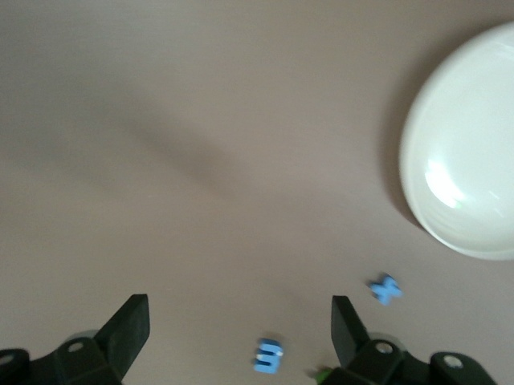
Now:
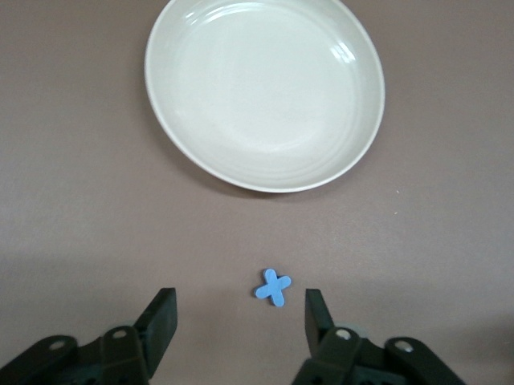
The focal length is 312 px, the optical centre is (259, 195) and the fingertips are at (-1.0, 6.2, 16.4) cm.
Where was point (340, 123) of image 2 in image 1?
out of view
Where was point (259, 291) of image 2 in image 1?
[374, 286]
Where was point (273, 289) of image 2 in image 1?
[385, 292]
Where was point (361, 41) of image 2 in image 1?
out of view
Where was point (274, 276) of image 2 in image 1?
[391, 284]
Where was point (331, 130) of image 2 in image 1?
out of view
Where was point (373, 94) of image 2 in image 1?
out of view
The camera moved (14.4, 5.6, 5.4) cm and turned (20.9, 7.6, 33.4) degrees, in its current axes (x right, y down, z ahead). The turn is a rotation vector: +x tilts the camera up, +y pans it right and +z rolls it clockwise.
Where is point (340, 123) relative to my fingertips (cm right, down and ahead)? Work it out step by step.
In image 1: out of view, so can't triangulate
Depth ≈ 27.8 cm
Right of the camera = (x − centre x) × depth / focal length = (340 − 259) × 27.8 / 312 = 7.2 cm
Down from the camera = (y − centre y) × depth / focal length = (123 − 195) × 27.8 / 312 = -6.4 cm
Offset = (right, down, depth) − fingertips = (7.2, -6.4, 27.8) − (-1.0, 6.2, 16.4) = (8.2, -12.6, 11.4) cm
Would the fingertips close on that exact spot? no
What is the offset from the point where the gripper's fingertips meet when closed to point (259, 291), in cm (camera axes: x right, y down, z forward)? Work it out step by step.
In image 1: (374, 286)
Lens distortion: small
Corrected for the turn = (374, 286) rotated by (-20.9, -7.6, -33.4) degrees = (411, 333)
Parallax in x = 411 − 259 = 152 px
Pixels from centre = 411 − 259 = 152 px
Depth = (focal length × move right − pixels from centre × move ahead) / parallax = (312 × 14.4 − 152 × 5.4) / 152 = (4492.8 − 820.8) / 152 = 3672 / 152 = 24.2 cm
Right of the camera = (x − centre x) × depth / focal length = (259 − 259) × 24.2 / 312 = 0.0 cm
Down from the camera = (y − centre y) × depth / focal length = (291 − 195) × 24.2 / 312 = 7.4 cm
Offset = (right, down, depth) − fingertips = (0.0, 7.4, 24.2) − (-1.0, 6.2, 16.4) = (1.0, 1.2, 7.8) cm
Would the fingertips close on that exact spot? no
